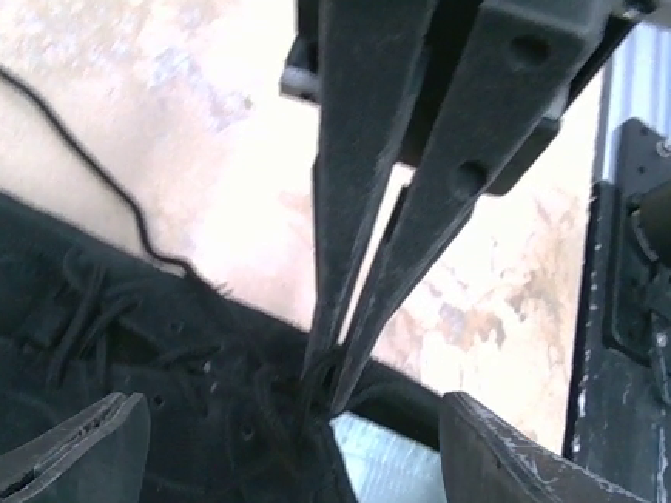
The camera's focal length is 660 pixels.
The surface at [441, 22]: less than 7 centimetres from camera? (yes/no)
no
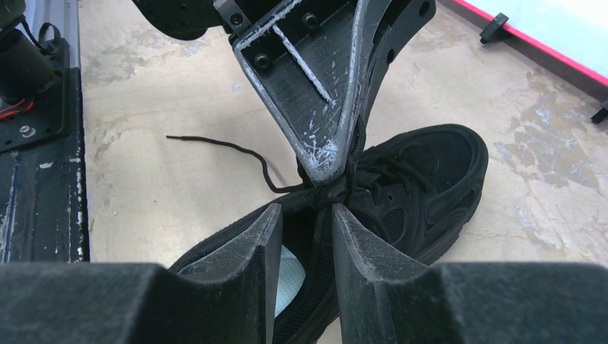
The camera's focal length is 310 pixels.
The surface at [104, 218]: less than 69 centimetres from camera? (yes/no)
yes
